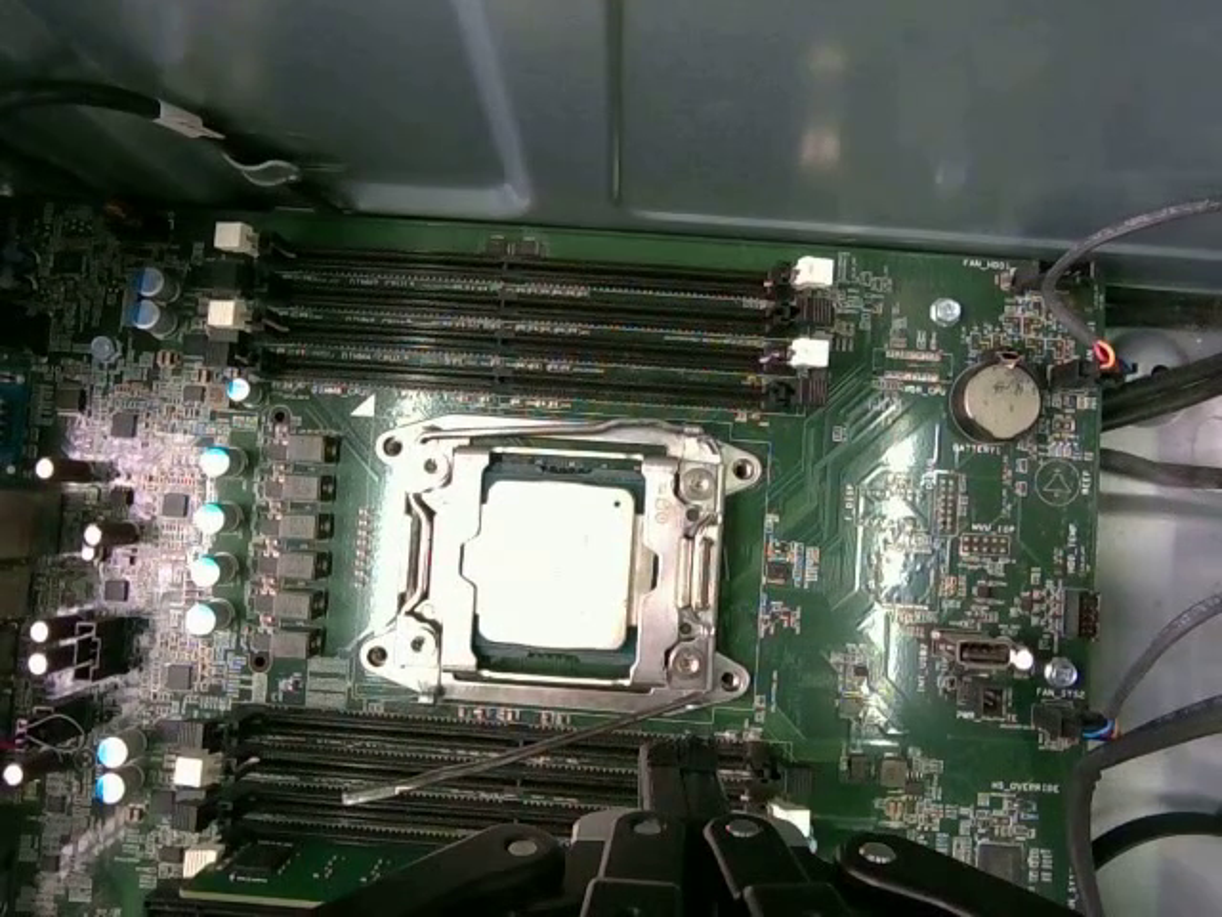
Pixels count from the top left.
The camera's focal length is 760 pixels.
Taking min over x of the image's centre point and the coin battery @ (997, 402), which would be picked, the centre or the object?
The centre
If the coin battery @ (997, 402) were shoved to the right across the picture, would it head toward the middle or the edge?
The edge
